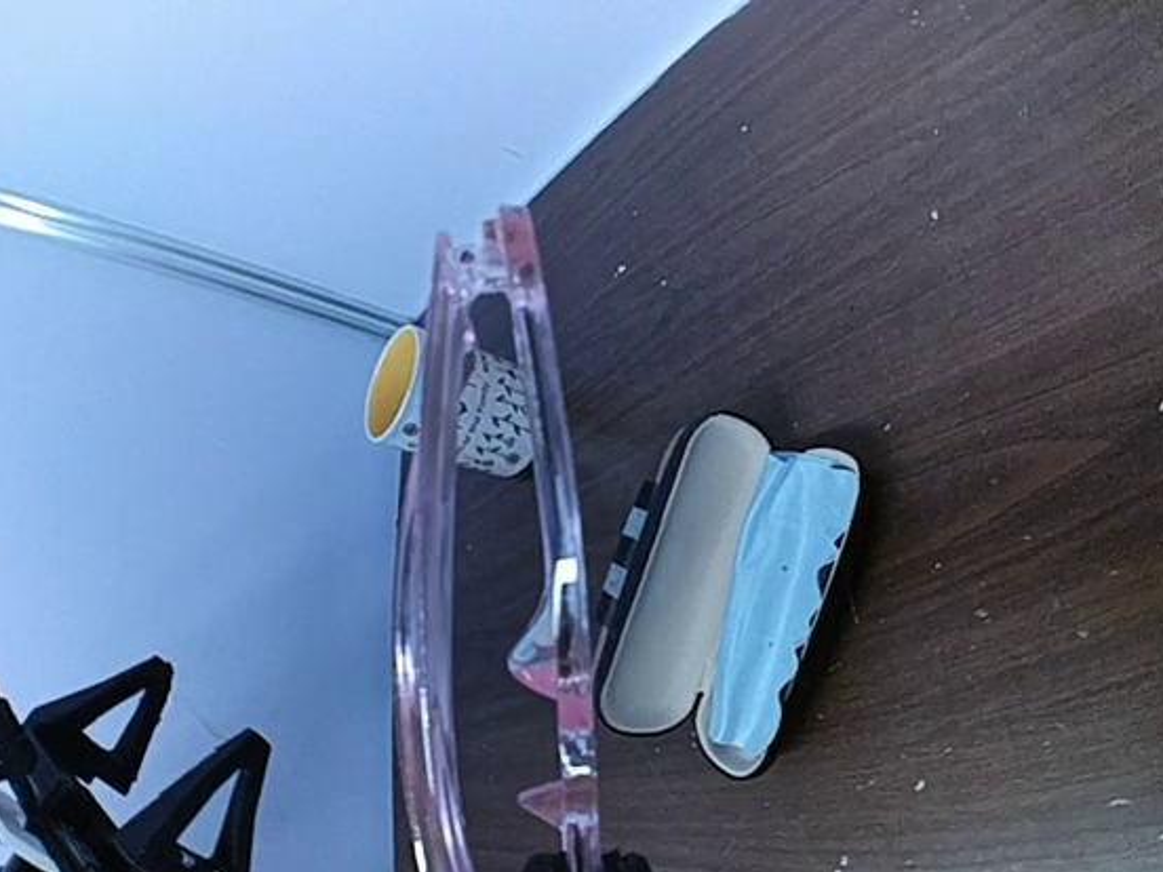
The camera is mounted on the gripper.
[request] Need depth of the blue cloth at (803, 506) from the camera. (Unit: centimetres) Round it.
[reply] around 31 cm
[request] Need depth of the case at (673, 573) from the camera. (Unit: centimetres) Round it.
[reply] around 33 cm
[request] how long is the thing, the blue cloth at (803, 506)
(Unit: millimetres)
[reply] around 140 mm
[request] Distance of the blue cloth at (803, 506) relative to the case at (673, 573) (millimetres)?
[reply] around 68 mm
